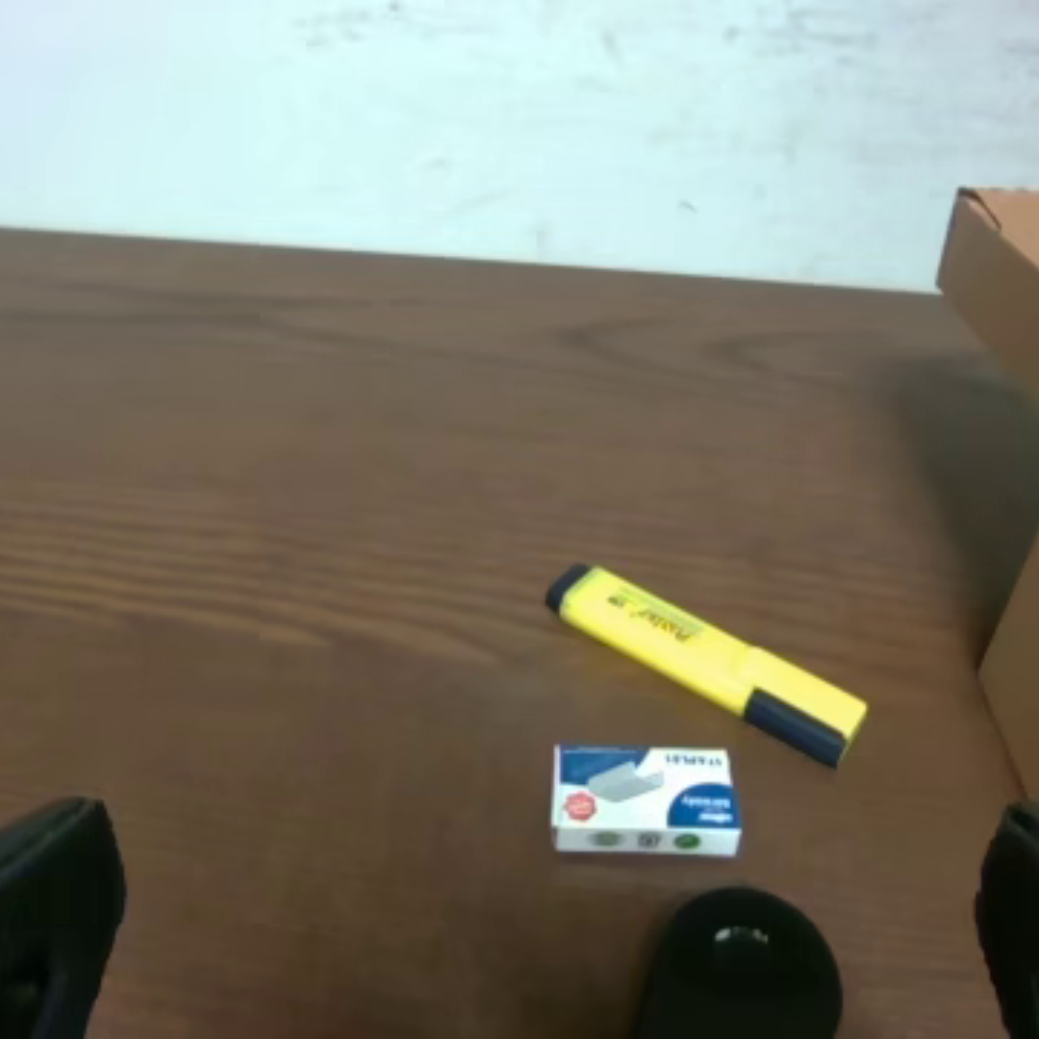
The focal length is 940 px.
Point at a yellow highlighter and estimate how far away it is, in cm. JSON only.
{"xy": [757, 688], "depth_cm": 30.6}
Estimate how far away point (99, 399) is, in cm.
46.1
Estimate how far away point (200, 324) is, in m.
0.526
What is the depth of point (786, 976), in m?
0.227
